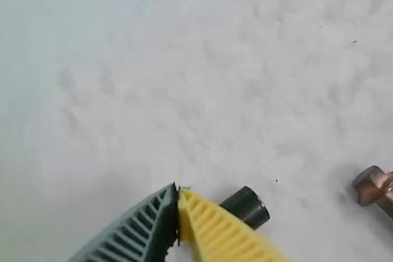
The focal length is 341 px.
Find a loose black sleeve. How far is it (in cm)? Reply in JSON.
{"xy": [247, 205], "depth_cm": 15.1}
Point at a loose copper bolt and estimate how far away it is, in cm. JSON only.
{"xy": [392, 199], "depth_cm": 15.0}
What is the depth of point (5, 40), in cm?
20.0
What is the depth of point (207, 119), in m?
0.177
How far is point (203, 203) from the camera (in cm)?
12.0
